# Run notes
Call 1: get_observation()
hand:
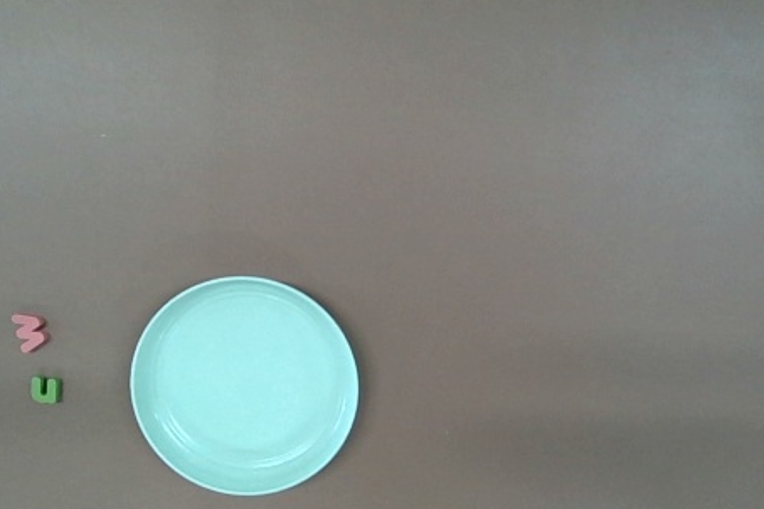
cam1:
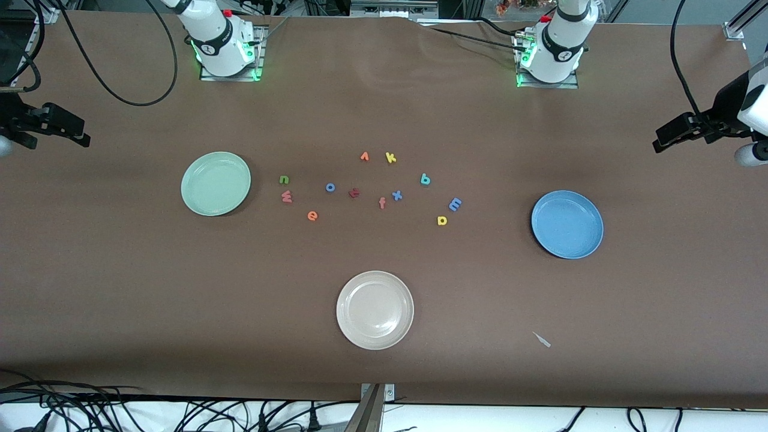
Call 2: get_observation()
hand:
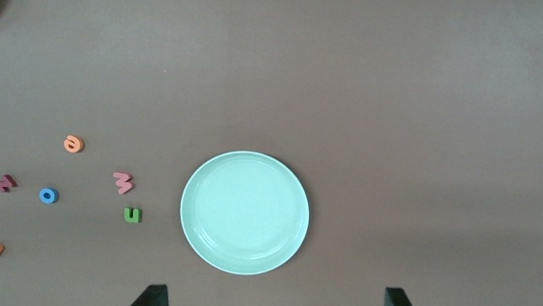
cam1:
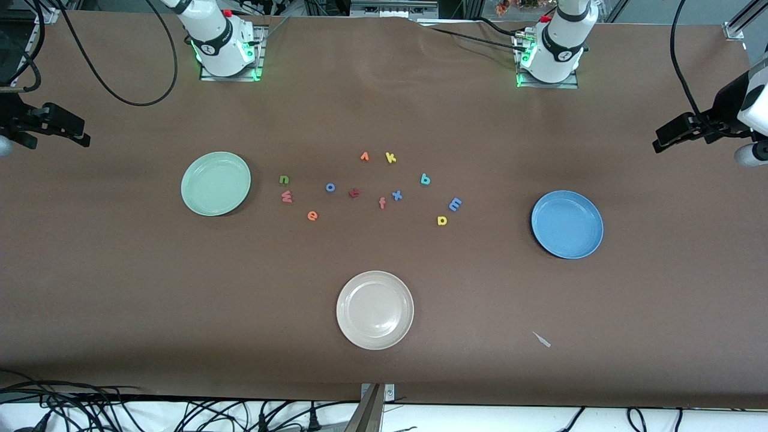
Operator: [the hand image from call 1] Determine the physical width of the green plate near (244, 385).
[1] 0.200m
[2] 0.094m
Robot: [1] 0.200m
